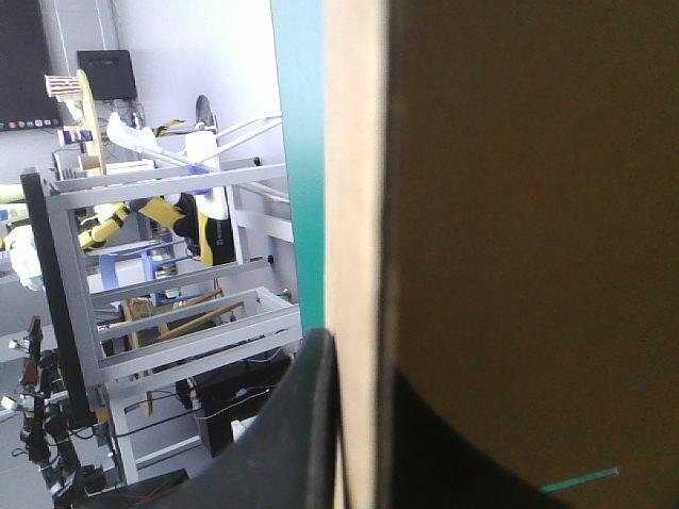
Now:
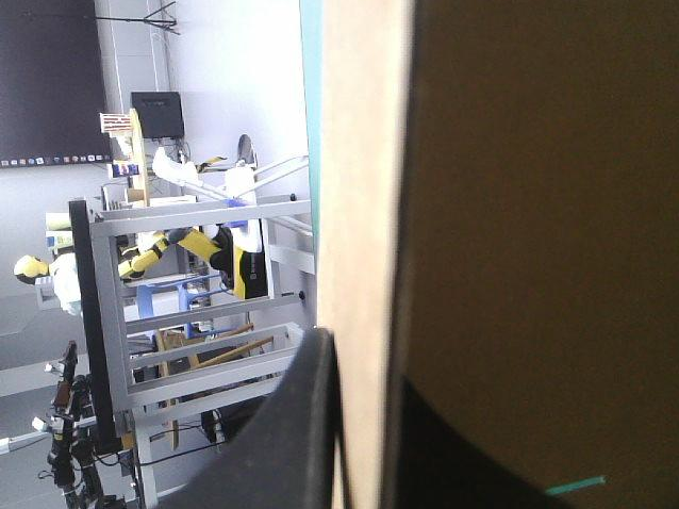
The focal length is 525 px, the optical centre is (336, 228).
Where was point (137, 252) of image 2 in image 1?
[97, 222]
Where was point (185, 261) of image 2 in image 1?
[147, 227]
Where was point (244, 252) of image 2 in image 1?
[209, 219]
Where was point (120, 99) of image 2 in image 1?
[65, 59]
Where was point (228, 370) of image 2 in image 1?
[201, 339]
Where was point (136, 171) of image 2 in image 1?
[89, 137]
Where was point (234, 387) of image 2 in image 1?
[208, 354]
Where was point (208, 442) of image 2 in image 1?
[183, 409]
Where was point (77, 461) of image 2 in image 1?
[51, 437]
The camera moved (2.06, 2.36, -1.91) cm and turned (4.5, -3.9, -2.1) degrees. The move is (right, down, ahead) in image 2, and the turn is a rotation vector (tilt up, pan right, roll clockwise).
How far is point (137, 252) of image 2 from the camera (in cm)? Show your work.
Match in image 1: (97, 222)
Lens distortion: small
Without the rotation = (97, 222) rotated by (-4.5, 3.9, 2.1) degrees = (138, 255)
Shift in y = 255 − 252 = 3 px, too small to triangulate
Depth ≈ 600.4 cm
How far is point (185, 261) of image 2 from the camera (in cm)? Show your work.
Match in image 1: (147, 227)
Lens distortion: small
Without the rotation = (147, 227) rotated by (-4.5, 3.9, 2.1) degrees = (185, 262)
Shift in y = 262 − 261 = 1 px, too small to triangulate
Depth ≈ 632.7 cm
